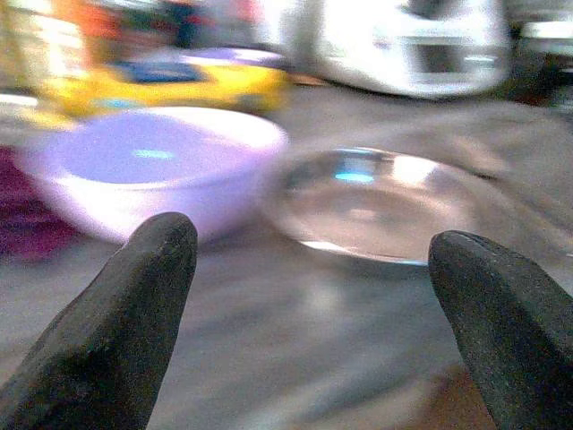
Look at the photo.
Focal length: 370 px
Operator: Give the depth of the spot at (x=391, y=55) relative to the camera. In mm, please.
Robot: 550
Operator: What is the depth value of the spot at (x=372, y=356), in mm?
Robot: 166
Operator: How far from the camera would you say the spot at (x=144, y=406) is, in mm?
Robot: 70
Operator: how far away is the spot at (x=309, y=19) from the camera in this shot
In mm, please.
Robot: 703
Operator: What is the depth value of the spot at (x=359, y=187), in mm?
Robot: 269
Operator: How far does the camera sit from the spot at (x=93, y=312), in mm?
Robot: 60
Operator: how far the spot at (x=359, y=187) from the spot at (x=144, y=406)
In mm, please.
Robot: 222
